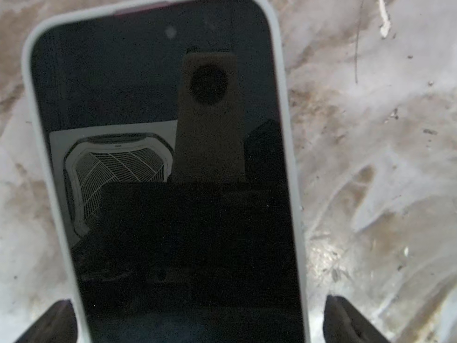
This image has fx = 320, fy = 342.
The forward offset of the phone located at (171, 185) from the gripper's fingertips along the gripper's pointing direction is 2.0 centimetres.
The left/right gap between the gripper fingers and the phone located at (171, 185) measures 0.8 centimetres left.
In the tool frame, the up-or-down offset from the tool line to the phone located at (171, 185) is 3.3 centimetres up.
